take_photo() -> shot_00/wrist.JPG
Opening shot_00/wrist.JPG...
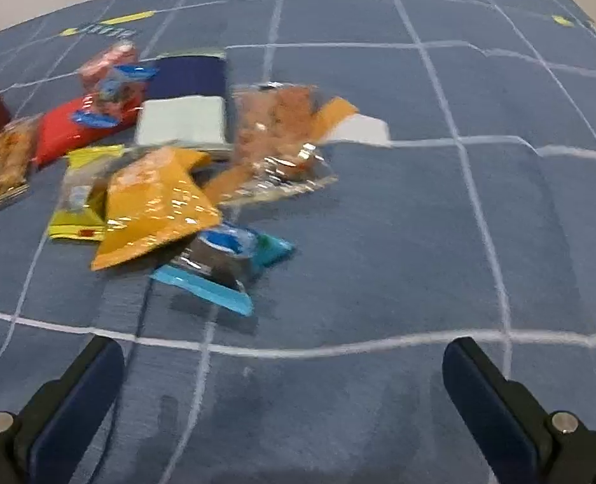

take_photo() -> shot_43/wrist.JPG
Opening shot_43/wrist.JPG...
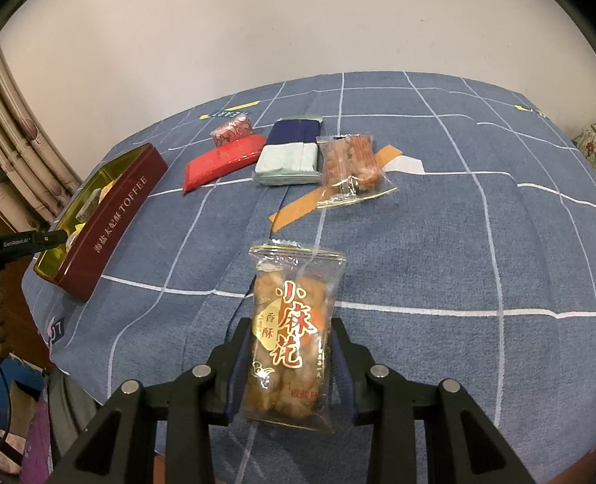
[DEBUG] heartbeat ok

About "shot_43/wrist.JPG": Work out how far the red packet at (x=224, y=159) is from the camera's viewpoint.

Roughly 25.2 centimetres

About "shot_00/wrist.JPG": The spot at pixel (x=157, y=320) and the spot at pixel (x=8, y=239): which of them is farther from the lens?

The spot at pixel (x=8, y=239)

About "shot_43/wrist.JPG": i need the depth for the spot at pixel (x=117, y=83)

Roughly 45.8 centimetres

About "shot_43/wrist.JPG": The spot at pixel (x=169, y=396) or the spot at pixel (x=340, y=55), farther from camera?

The spot at pixel (x=340, y=55)

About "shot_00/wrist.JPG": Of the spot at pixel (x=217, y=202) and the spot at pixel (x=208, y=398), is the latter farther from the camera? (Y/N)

N

